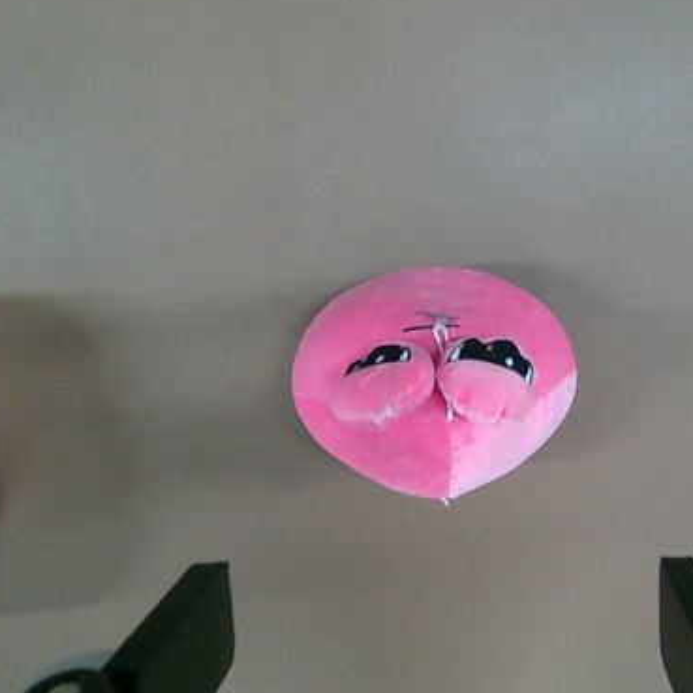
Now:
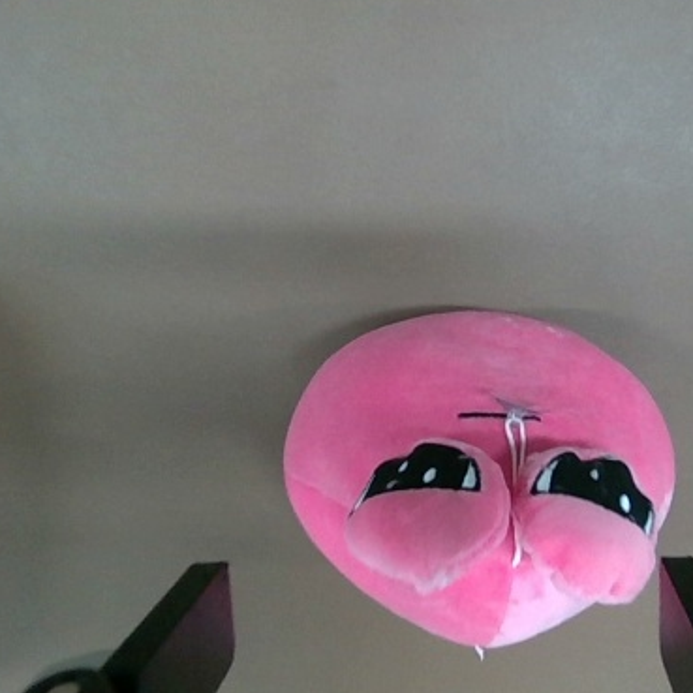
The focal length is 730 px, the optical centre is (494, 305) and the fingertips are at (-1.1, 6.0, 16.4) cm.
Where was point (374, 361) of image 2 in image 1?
[344, 307]
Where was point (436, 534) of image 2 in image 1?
[382, 385]
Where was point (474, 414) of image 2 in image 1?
[413, 328]
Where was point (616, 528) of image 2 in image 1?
[501, 374]
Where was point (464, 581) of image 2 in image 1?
[416, 434]
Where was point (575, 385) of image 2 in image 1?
[485, 304]
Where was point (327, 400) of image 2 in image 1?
[315, 338]
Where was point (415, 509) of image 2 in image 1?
[369, 375]
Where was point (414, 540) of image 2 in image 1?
[369, 392]
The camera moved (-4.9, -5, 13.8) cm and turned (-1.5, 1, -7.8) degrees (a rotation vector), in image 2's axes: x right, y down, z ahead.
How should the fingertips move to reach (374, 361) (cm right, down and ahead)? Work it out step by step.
In image 1: (344, 307)
Lens distortion: small
With the camera's turn undone = (344, 307) rotated by (1.5, -1, 7.8) degrees = (333, 267)
Shift in y = 267 − 361 = -94 px
Pixels from centre = 267 − 305 = -38 px
Depth = (focal length × move down − pixels from centre × move ahead) ÷ shift = (730 × (-5) − (-38) × 13.8) ÷ (-94) = (-3650 − (-524.4)) ÷ (-94) = -3125.6 ÷ (-94) = 33.3 cm
Right of the camera = (x − centre x) × depth ÷ focal length = (374 − 494) × 33.3 ÷ 730 = -5.5 cm
Down from the camera = (y − centre y) × depth ÷ focal length = (361 − 305) × 33.3 ÷ 730 = 2.6 cm
Offset = (right, down, depth) − fingertips = (-5.5, 2.6, 33.3) − (-1.1, 6.0, 16.4) = (-4.4, -3.4, 16.9) cm
Between the fingers? no
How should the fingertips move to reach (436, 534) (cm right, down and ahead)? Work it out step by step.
In image 1: (382, 385)
Lens distortion: small
With the camera's turn undone = (382, 385) rotated by (1.5, -1, 7.8) degrees = (361, 349)
Shift in y = 349 − 534 = -185 px
Pixels from centre = 349 − 305 = 44 px
Depth = (focal length × move down − pixels from centre × move ahead) ÷ shift = (730 × (-5) − 44 × 13.8) ÷ (-185) = (-3650 − 607.2) ÷ (-185) = -4257.2 ÷ (-185) = 23.0 cm
Right of the camera = (x − centre x) × depth ÷ focal length = (436 − 494) × 23.0 ÷ 730 = -1.8 cm
Down from the camera = (y − centre y) × depth ÷ focal length = (534 − 305) × 23.0 ÷ 730 = 7.2 cm
Offset = (right, down, depth) − fingertips = (-1.8, 7.2, 23.0) − (-1.1, 6.0, 16.4) = (-0.7, 1.2, 6.6) cm
Between the fingers? no
